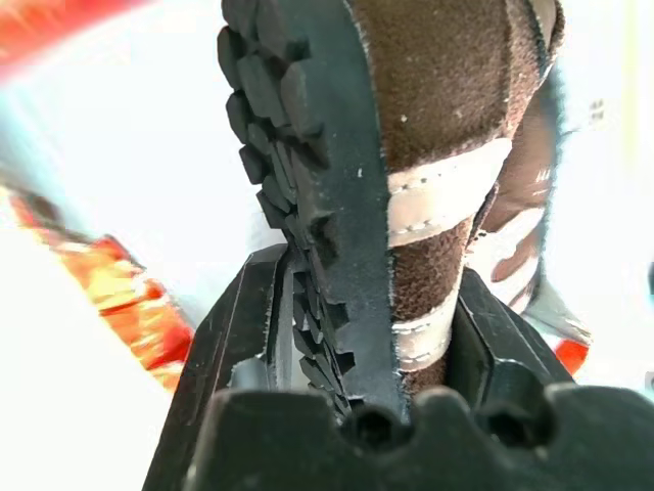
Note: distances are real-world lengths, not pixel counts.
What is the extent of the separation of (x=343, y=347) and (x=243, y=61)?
55 millimetres

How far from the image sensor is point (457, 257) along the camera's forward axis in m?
0.064

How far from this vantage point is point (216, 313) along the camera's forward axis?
7.4cm

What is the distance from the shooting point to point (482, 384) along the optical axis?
0.066 meters

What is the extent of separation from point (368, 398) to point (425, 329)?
19 mm

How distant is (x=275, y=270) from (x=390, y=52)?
4.7cm

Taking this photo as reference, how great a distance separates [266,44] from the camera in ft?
0.206

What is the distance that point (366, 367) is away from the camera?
0.236ft

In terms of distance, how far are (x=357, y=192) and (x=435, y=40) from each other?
23 mm

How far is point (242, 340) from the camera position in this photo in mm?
67

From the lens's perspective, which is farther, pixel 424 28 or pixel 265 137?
pixel 265 137

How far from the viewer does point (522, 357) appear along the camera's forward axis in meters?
0.065

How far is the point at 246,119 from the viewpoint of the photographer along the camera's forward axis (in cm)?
8.4

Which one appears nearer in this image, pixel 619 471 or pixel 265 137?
pixel 619 471

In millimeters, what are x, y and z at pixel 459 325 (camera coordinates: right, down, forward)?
(25, 15, 73)

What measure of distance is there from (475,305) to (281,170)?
4.3 centimetres

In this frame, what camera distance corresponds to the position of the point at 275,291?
0.255ft

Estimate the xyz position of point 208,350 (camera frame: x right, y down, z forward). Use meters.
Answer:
(-0.019, 0.017, 0.066)

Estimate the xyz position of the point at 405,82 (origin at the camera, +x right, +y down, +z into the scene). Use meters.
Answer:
(0.011, -0.022, 0.055)

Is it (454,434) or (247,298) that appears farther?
(247,298)
